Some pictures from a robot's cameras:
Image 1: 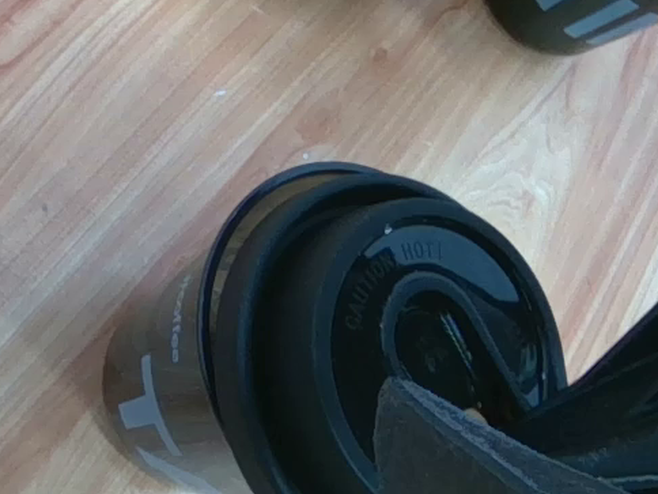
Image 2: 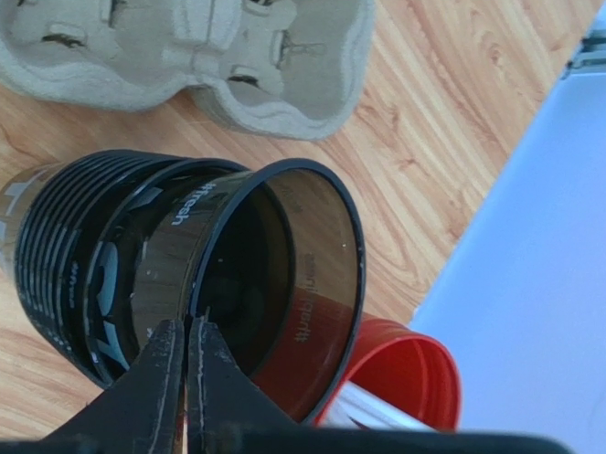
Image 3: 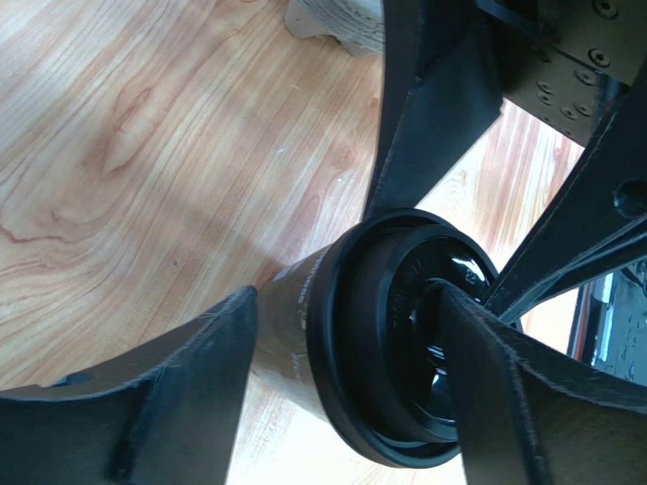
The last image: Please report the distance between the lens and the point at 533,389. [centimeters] 7.1 cm
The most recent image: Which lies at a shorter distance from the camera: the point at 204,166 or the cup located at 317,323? The cup located at 317,323
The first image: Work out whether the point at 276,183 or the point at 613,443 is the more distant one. The point at 276,183
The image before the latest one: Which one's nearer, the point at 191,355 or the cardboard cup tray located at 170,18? The point at 191,355
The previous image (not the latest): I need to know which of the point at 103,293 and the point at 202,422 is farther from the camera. The point at 103,293
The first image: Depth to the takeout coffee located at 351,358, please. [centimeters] 18.4 cm
